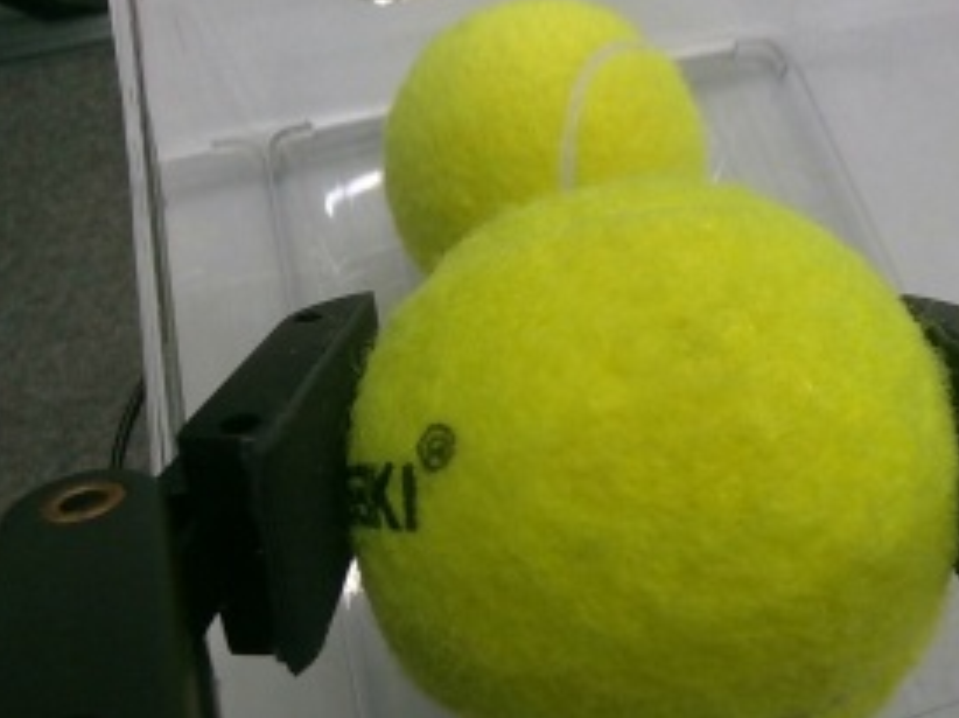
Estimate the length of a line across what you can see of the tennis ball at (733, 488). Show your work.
Actual size ≈ 6.5 cm
Edge pixels: (351, 488), (957, 488)
Size in pixels = 957 - 351 = 606 px
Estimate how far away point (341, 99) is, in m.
0.20
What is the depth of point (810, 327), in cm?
7.4
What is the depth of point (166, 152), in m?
0.20
